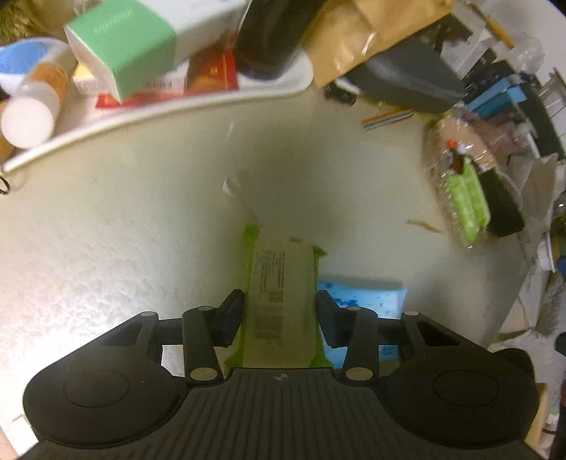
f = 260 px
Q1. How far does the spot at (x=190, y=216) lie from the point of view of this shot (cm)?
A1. 19.6 cm

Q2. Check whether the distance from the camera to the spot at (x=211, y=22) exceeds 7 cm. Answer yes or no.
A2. Yes

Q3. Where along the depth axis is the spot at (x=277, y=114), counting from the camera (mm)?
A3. 247 mm

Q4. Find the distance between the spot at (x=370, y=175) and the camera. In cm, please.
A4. 27.5 cm

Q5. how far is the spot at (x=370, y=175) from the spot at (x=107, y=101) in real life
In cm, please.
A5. 27.9 cm

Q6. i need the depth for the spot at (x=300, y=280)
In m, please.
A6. 0.155 m

